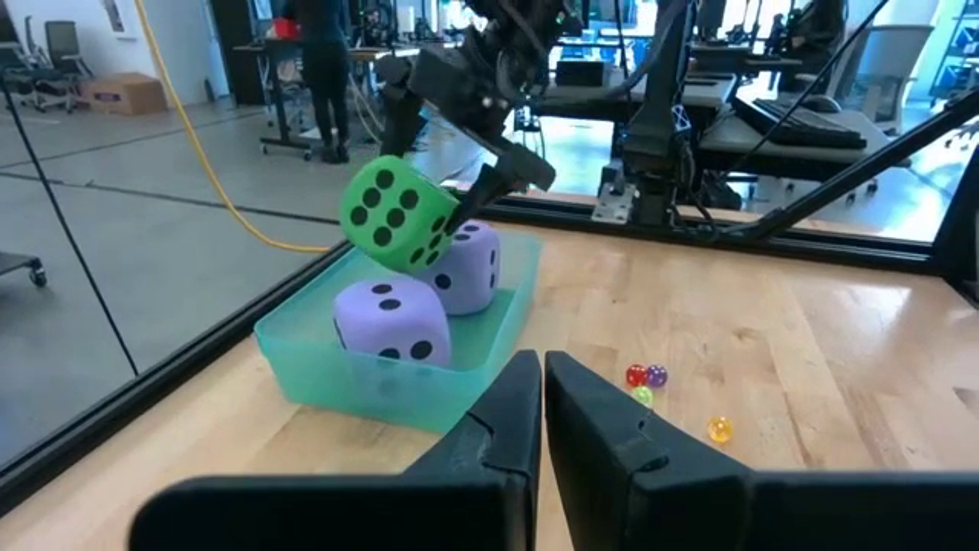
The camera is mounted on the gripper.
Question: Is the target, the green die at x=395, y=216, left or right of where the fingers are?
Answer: left

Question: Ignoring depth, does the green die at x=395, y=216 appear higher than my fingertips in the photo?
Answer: yes

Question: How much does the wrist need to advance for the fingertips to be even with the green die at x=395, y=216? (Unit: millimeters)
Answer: ~304 millimeters

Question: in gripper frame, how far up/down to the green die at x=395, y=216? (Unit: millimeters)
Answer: down by 34 millimeters

